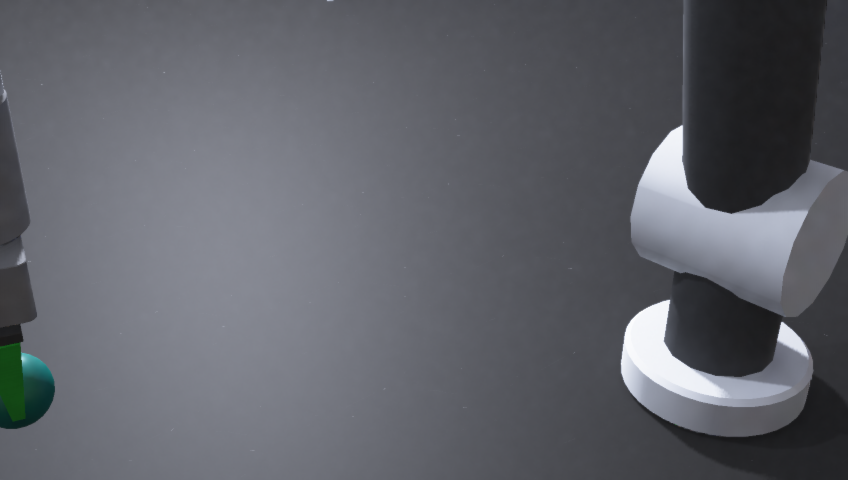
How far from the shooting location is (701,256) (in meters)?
0.666

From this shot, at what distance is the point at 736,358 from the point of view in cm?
70.4

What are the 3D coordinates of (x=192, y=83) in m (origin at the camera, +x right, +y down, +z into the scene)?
(-0.311, -0.210, 1.317)

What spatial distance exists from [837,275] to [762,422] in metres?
0.263

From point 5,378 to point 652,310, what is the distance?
19.26 inches

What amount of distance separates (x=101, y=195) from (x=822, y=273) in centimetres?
71.2

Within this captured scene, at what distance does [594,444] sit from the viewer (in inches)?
27.57

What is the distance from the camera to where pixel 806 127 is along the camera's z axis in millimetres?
611

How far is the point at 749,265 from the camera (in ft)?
2.099

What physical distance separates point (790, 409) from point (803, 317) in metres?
0.158

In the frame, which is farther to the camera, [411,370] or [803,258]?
[411,370]

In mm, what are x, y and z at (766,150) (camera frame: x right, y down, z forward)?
(212, -55, 606)

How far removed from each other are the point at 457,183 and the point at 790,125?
49.8cm

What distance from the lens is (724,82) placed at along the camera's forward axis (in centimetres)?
58.5

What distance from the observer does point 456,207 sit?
3.321ft

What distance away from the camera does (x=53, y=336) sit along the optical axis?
81.2 cm

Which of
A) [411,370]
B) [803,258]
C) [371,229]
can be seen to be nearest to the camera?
[803,258]

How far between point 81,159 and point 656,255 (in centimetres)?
69.4

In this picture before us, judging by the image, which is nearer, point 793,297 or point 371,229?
point 793,297

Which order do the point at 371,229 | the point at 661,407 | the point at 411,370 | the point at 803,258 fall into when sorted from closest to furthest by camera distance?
the point at 803,258, the point at 661,407, the point at 411,370, the point at 371,229

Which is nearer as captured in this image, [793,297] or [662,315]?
[793,297]

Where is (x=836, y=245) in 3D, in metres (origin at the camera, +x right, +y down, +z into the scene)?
(0.288, 0.004, 0.685)

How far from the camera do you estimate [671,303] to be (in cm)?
72.8
